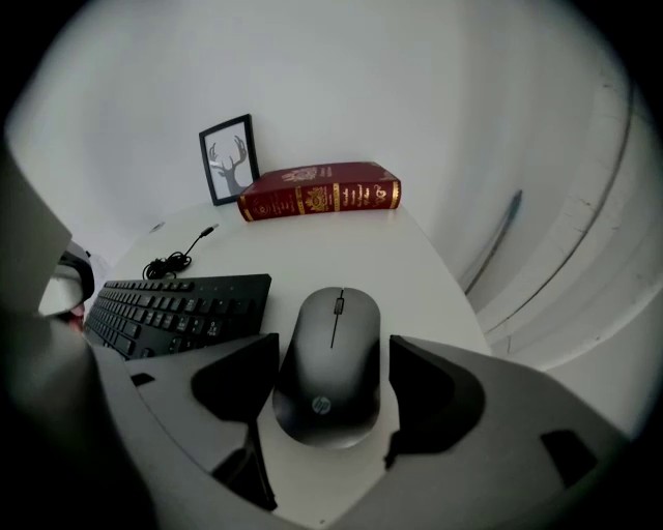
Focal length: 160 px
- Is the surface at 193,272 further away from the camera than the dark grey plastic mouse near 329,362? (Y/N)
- Y
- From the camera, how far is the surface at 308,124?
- approx. 11.0 inches
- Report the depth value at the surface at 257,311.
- approx. 4.4 inches
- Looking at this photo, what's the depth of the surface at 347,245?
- approx. 7.4 inches
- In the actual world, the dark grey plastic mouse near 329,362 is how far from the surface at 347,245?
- approx. 5.4 inches
